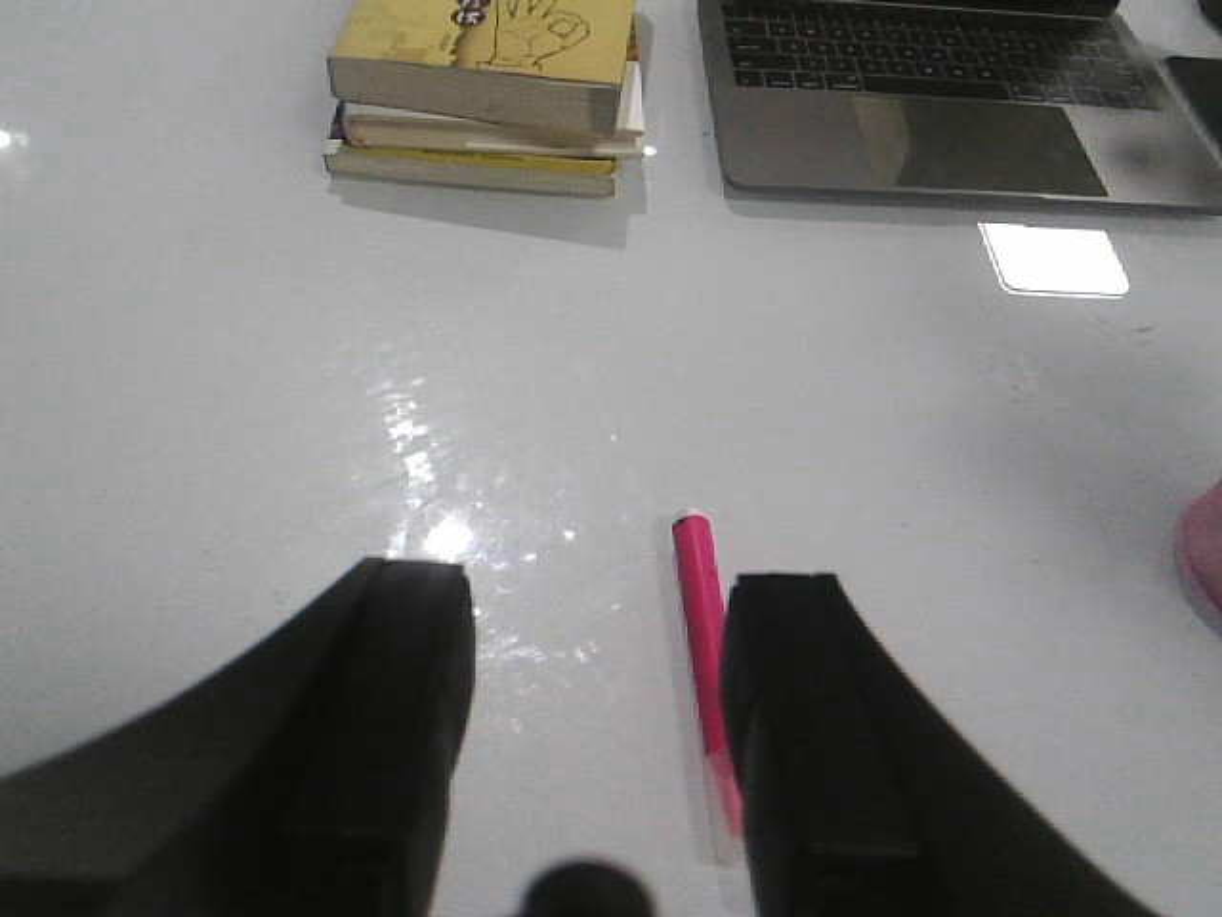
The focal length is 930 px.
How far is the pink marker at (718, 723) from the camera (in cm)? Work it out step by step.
Physical size ≈ 12.0 cm
Endpoints: (690, 511), (734, 838)
Apparent size = √((734 - 690)² + (838 - 511)²) = 330 px
Distance = focal length · physical size / apparent size = 930 · 12.0 / 330 = 33.8 cm
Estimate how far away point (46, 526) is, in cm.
36.1
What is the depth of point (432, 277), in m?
0.461
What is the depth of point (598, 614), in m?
0.362
